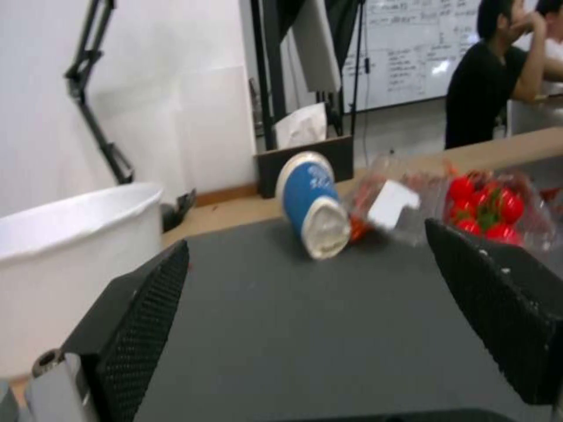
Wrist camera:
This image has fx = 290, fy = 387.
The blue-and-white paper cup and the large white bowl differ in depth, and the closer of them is the large white bowl.
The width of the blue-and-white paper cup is 7 centimeters.
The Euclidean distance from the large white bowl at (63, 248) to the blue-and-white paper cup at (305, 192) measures 24 centimeters.
